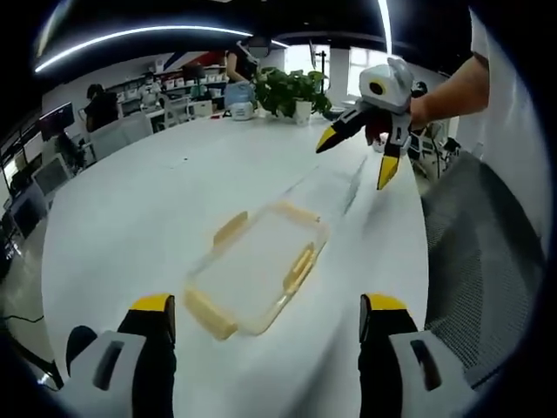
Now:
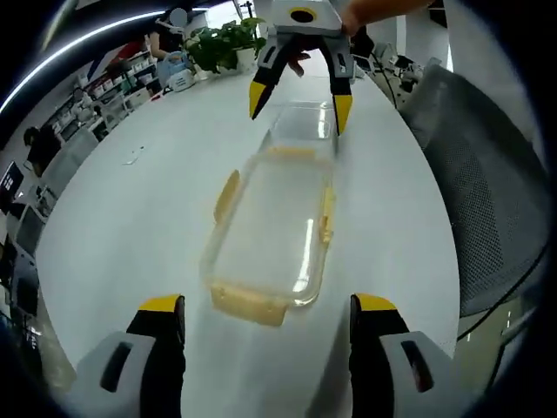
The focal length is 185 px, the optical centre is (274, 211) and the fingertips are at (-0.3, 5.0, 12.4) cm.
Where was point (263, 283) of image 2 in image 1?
[227, 305]
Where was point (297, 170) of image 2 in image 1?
[296, 228]
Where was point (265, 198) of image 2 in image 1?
[260, 242]
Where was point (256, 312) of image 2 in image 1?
[211, 321]
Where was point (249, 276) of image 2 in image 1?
[219, 295]
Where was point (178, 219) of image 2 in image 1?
[187, 231]
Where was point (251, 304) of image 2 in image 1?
[211, 314]
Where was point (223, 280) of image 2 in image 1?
[197, 289]
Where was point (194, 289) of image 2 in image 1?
[178, 290]
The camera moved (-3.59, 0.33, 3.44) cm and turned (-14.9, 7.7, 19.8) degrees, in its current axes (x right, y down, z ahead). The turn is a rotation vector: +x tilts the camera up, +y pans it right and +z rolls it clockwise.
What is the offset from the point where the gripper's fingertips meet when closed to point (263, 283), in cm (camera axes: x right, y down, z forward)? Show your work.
In image 1: (227, 305)
Lens distortion: large, but it has little effect on this depth
With the camera's turn undone = (227, 305) rotated by (14.9, -7.7, -19.8) degrees = (231, 266)
Disparity in x = 231 - 263 = -32 px
Pixels from centre = 231 - 274 = -43 px
Depth = (focal length * move right - pixels from centre * move ahead) / disparity = (185 * (-3.59) - (-43) * 3.44) / (-32) = (-664.15 - (-147.92)) / (-32) = -516.23 / (-32) = 16.1 cm
Right of the camera ≈ -1.0 cm
Down from the camera ≈ 6.7 cm
Offset = (right, down, depth) - fingertips = (-1.0, 6.7, 16.1) - (-0.3, 5.0, 12.4) = (-0.7, 1.7, 3.7) cm
Would the fingertips close on that exact spot? no
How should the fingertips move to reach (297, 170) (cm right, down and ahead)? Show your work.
In image 1: (296, 228)
Lens distortion: small
With the camera's turn undone = (296, 228) rotated by (14.9, -7.7, -19.8) degrees = (268, 176)
Disparity in x = 268 - 297 = -29 px
Pixels from centre = 268 - 274 = -6 px
Depth = (focal length * move right - pixels from centre * move ahead) / disparity = (185 * (-3.59) - (-6) * 3.44) / (-29) = (-664.15 - (-20.64)) / (-29) = -643.51 / (-29) = 22.2 cm
Right of the camera = (x - centre x) * depth / focal length = (297 - 274) * 22.2 / 185 = 2.8 cm
Down from the camera = (y - centre y) * depth / focal length = (170 - 211) * 22.2 / 185 = -4.9 cm
Offset = (right, down, depth) - fingertips = (2.8, -4.9, 22.2) - (-0.3, 5.0, 12.4) = (3.1, -9.9, 9.8) cm
Would the fingertips close on that exact spot? no
